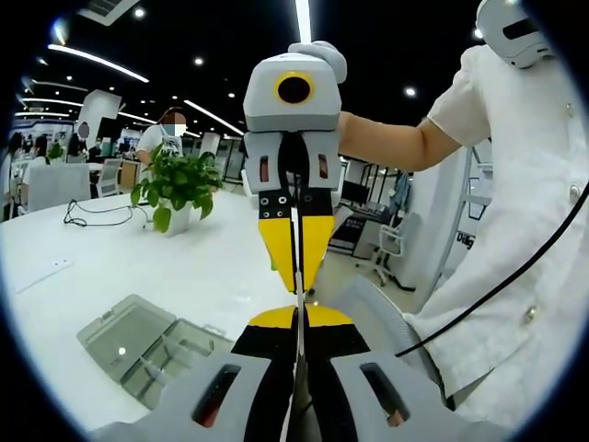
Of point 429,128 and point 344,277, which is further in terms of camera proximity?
point 344,277

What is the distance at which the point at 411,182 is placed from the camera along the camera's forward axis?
251.1 centimetres

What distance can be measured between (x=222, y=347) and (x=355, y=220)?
9.381ft

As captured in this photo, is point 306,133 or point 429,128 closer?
point 306,133

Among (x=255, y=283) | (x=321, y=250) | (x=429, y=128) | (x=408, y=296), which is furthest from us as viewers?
(x=408, y=296)

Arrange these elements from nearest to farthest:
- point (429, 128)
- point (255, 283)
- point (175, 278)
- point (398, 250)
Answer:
point (429, 128)
point (175, 278)
point (255, 283)
point (398, 250)

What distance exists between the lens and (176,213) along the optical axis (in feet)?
1.865

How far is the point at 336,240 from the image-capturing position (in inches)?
120.40

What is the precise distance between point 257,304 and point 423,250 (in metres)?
2.208

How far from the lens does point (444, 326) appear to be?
0.119m

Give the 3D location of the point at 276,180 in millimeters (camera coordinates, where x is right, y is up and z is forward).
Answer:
(-16, 27, 133)

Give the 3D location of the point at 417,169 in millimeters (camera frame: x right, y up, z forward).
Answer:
(218, 93, 302)

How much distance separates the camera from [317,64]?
0.324ft

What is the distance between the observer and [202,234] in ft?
2.187

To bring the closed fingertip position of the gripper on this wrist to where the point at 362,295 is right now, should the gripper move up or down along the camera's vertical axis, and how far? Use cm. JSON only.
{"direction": "down", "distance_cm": 5.8}

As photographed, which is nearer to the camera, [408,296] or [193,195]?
[193,195]

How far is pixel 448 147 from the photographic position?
0.827ft

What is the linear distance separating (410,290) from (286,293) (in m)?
2.188

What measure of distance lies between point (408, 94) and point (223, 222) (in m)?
3.487

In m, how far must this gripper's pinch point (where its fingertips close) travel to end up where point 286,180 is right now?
0.092

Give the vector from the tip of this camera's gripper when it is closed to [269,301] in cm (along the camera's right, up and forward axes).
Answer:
(-7.1, -12.4, 28.9)

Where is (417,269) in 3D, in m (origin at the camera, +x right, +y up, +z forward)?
(1.419, -0.592, 1.963)

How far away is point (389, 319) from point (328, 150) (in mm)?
212

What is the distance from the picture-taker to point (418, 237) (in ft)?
6.872

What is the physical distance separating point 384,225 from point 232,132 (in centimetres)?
438.5

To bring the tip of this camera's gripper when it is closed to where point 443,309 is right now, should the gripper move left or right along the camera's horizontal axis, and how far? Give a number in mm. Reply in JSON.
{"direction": "right", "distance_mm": 138}

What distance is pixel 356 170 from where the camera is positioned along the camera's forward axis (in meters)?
4.520
